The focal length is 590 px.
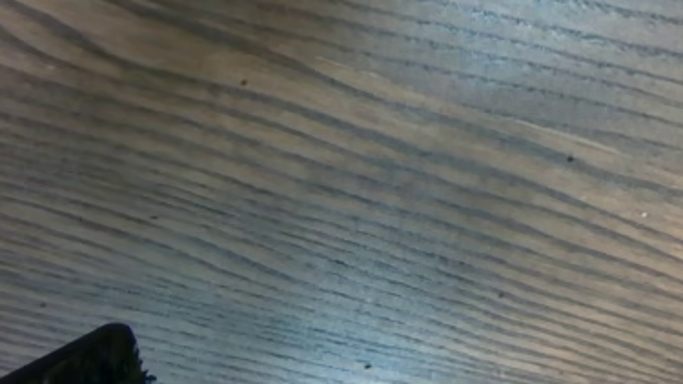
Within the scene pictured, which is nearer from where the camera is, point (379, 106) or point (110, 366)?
point (110, 366)

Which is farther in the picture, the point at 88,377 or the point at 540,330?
the point at 540,330

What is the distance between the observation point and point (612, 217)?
15.6 cm

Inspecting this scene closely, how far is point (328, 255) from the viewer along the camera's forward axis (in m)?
0.16

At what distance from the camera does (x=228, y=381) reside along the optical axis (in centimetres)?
18.1

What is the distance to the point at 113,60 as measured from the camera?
0.15 meters

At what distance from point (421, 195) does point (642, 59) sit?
6.7 centimetres

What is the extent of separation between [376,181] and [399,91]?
24 millimetres

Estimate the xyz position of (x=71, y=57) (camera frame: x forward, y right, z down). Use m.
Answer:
(0.147, -0.062, -0.032)

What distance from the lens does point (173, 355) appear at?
0.585ft

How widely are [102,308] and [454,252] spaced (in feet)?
0.32

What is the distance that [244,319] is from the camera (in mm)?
173

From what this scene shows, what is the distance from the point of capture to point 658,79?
141 mm

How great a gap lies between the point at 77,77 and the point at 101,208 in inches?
1.33

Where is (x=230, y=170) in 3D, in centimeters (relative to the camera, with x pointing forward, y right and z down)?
(15.6, -2.7, -0.6)

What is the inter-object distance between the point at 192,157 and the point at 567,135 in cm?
9.6

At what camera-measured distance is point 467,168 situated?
153 mm

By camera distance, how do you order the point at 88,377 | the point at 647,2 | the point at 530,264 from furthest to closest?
the point at 530,264
the point at 647,2
the point at 88,377

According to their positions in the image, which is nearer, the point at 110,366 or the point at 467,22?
the point at 110,366

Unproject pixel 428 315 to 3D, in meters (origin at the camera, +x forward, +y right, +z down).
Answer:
(0.170, 0.025, 0.035)

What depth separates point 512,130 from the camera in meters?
0.15

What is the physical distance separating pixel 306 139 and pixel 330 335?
0.193ft

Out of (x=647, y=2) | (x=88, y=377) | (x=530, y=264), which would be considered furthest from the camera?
(x=530, y=264)
